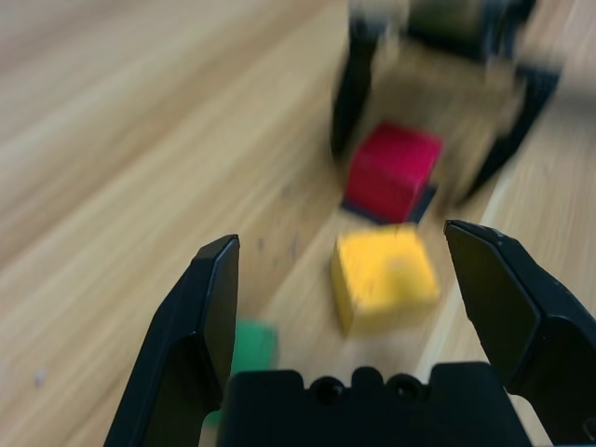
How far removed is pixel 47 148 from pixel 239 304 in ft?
0.615

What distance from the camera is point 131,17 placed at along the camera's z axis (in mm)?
351

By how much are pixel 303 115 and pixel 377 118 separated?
0.057 metres

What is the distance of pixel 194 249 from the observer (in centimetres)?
21.5

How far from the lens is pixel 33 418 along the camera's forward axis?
0.164 meters

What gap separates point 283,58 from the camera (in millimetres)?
323

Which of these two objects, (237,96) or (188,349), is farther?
(237,96)

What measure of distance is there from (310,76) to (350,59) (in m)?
0.114

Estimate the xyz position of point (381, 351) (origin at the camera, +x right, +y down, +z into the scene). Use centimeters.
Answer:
(4.1, 6.3, 18.2)

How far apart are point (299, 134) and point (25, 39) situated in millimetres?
273

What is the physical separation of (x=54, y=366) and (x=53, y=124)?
18.5cm

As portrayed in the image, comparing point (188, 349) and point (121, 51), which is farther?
point (121, 51)

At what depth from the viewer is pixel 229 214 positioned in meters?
0.229

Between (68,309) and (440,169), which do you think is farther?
(440,169)

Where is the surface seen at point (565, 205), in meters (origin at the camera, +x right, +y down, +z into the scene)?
(0.172, -0.013, 0.235)

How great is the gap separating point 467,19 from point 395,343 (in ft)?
0.509

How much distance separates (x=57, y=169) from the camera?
0.818 ft

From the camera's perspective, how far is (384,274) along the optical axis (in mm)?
166

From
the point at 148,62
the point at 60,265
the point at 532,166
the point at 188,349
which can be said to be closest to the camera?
the point at 188,349

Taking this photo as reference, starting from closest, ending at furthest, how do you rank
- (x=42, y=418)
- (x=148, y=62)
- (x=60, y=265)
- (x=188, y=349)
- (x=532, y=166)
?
(x=188, y=349) < (x=42, y=418) < (x=60, y=265) < (x=532, y=166) < (x=148, y=62)

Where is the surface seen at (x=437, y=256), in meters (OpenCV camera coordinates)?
(0.081, 0.018, 0.213)

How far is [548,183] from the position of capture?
0.246 meters

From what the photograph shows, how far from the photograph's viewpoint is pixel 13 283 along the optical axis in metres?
0.201
